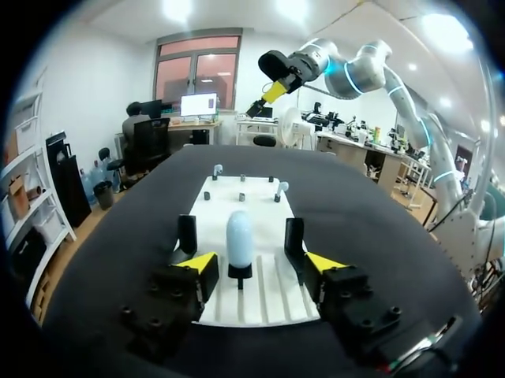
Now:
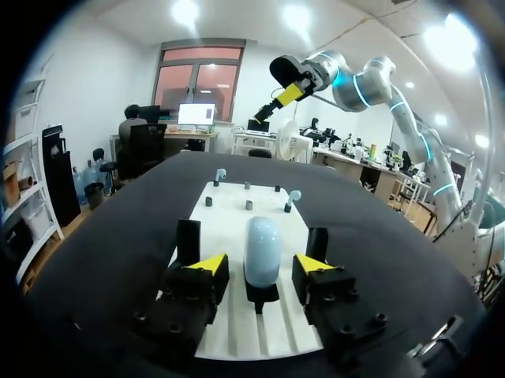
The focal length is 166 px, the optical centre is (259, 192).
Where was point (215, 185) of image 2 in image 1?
[214, 179]
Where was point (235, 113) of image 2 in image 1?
[238, 101]
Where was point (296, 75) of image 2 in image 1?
[283, 69]
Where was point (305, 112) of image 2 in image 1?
[308, 96]
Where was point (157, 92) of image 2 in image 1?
[157, 86]
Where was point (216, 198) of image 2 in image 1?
[214, 192]
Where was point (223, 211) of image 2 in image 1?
[220, 203]
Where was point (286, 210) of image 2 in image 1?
[276, 200]
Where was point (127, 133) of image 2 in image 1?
[131, 131]
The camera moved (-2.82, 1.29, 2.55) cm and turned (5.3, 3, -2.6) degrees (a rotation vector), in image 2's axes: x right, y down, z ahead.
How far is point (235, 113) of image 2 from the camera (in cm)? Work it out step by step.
Match in image 1: (238, 101)
Lens distortion: too large to triangulate
Estimated depth ≈ 241.9 cm
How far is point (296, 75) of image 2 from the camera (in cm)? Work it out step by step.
Match in image 1: (283, 69)
Lens distortion: too large to triangulate
Estimated depth ≈ 26.7 cm
